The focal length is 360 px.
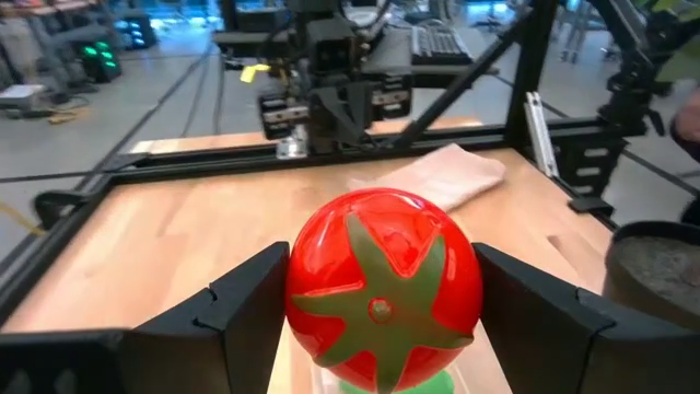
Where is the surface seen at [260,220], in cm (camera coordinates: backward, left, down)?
(-51.0, 13.2, 2.9)

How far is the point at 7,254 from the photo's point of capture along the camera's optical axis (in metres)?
1.771

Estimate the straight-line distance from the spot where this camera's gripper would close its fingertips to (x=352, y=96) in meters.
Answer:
0.305

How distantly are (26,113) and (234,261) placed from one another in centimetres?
415.0

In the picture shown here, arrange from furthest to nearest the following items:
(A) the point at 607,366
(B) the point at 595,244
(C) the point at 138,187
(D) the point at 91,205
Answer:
(C) the point at 138,187
(D) the point at 91,205
(B) the point at 595,244
(A) the point at 607,366

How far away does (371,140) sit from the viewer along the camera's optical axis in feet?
2.169

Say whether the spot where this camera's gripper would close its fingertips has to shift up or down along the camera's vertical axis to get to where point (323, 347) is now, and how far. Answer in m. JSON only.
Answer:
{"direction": "down", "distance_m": 0.020}

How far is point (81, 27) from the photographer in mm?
3943

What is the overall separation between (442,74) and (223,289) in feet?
2.977

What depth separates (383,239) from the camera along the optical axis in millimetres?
92

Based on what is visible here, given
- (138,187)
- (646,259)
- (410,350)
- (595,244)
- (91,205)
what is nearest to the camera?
(410,350)

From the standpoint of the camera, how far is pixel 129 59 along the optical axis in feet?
16.295

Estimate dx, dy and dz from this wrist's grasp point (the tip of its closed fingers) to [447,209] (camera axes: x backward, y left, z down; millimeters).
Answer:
(-401, -127, -6)

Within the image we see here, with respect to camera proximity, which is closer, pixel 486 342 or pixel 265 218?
pixel 486 342

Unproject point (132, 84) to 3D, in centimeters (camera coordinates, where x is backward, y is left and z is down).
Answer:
(-404.1, 253.4, -133.2)

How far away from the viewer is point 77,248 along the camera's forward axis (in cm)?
46.7

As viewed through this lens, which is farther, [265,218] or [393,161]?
[393,161]

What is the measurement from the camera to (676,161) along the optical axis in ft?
7.943

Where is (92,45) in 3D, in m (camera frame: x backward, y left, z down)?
(-3.955, 2.942, -1.751)

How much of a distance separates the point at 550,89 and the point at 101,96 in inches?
179.11

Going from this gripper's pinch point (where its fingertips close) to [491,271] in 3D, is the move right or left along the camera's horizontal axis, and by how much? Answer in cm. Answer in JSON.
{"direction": "right", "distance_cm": 2.6}

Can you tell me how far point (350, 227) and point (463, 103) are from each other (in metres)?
0.841

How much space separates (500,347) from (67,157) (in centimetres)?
335.1

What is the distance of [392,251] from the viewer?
90 millimetres

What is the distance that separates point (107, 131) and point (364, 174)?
3.215 m

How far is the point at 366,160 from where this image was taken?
0.642 metres

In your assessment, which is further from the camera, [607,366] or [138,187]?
[138,187]
